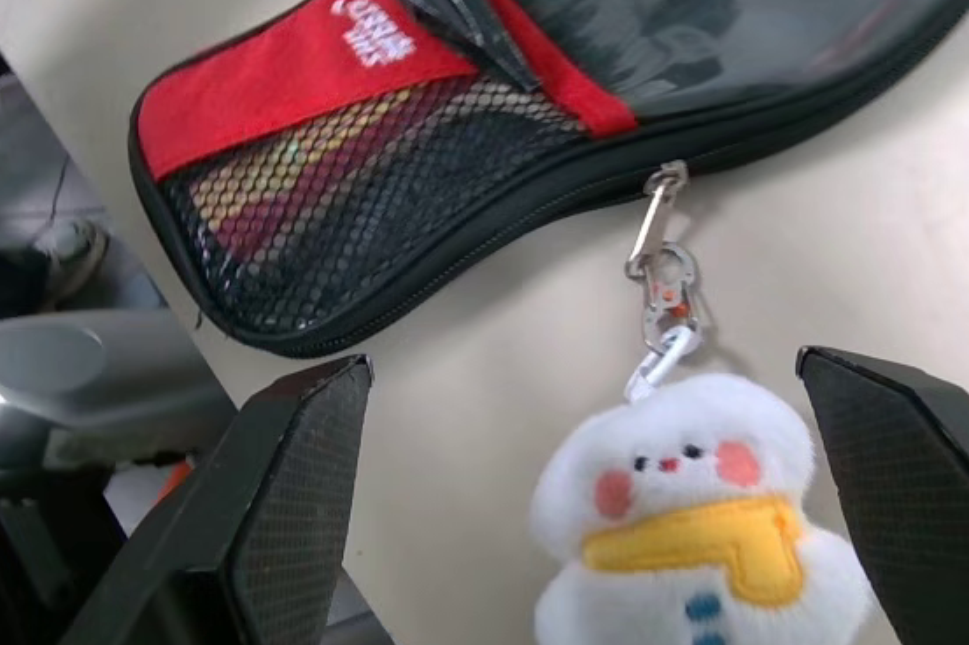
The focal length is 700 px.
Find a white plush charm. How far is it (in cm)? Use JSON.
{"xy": [700, 598], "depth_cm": 11.6}
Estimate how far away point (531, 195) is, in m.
0.174
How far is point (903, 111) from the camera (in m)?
0.176
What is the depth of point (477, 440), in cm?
17.8
